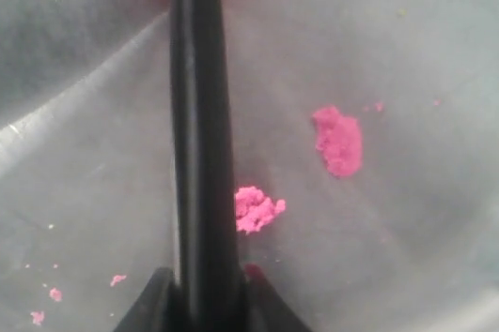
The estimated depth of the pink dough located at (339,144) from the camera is 14 centimeters.
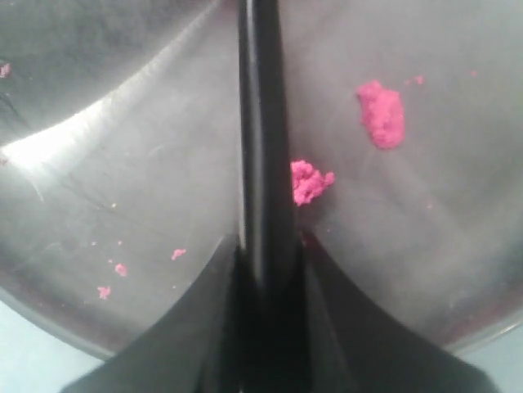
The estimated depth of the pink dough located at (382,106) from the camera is 13 centimeters.
